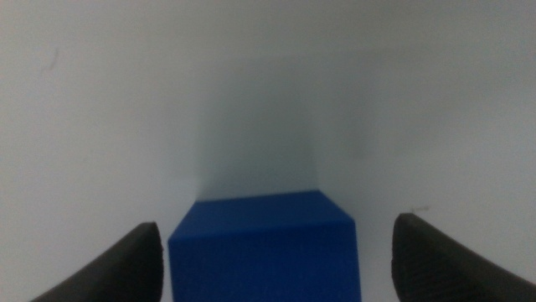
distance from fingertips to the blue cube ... 1.6 centimeters.
